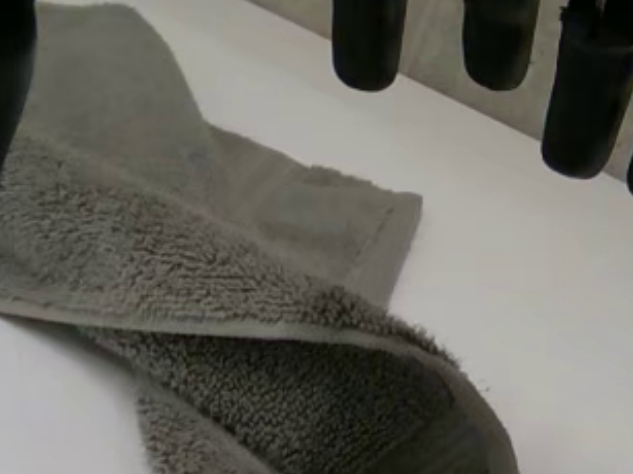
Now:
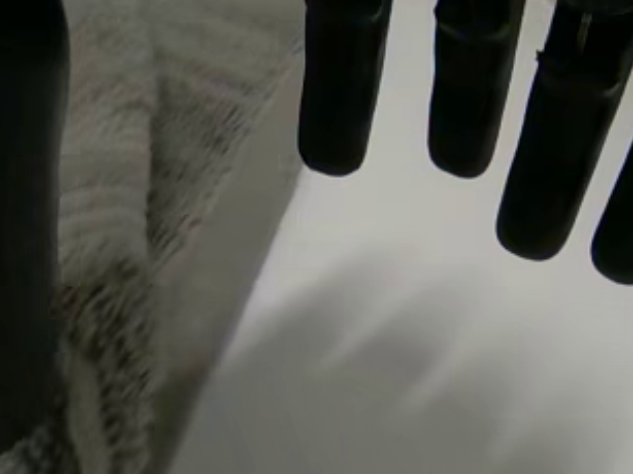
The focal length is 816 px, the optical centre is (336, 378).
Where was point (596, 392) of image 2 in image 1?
out of view
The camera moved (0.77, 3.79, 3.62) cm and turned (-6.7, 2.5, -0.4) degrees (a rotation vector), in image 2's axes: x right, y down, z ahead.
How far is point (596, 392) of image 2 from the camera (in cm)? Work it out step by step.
In image 1: out of view, so can't triangulate
Depth ≈ 23.1 cm
